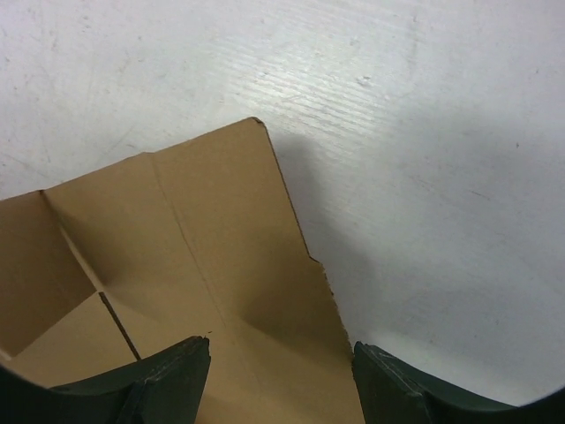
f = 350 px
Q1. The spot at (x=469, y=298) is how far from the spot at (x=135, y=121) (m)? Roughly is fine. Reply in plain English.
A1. The distance separating the spot at (x=135, y=121) and the spot at (x=469, y=298) is roughly 0.18 m.

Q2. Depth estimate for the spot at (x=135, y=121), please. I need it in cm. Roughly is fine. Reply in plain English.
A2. In this image, the depth of the spot at (x=135, y=121) is roughly 17 cm.

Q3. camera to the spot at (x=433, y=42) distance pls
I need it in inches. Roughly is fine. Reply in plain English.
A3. In camera coordinates, the spot at (x=433, y=42) has a depth of 5 in.

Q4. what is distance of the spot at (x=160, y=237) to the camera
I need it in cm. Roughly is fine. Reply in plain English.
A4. The camera is separated from the spot at (x=160, y=237) by 14 cm.

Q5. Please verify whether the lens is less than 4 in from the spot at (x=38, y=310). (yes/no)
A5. No.

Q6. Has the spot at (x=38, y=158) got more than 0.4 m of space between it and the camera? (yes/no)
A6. No.

